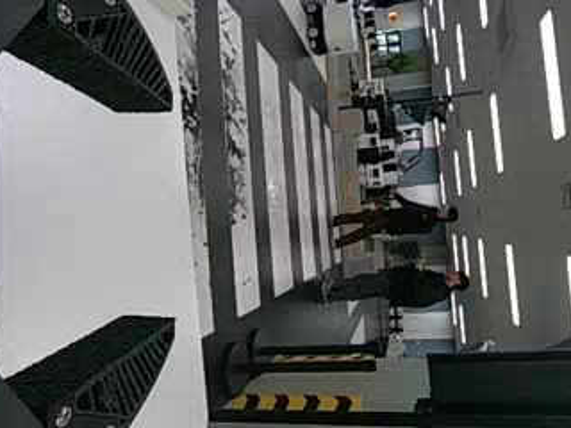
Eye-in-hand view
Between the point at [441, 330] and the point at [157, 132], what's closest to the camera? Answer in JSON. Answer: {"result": "point at [157, 132]"}
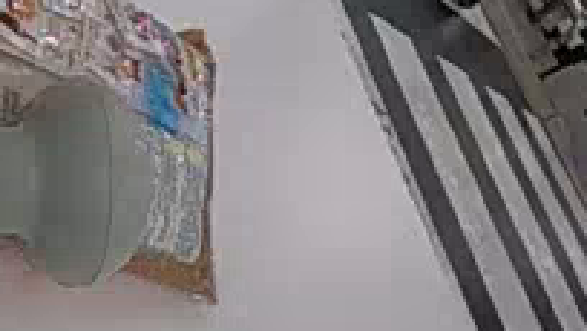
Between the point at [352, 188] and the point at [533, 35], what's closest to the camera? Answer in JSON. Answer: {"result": "point at [352, 188]"}
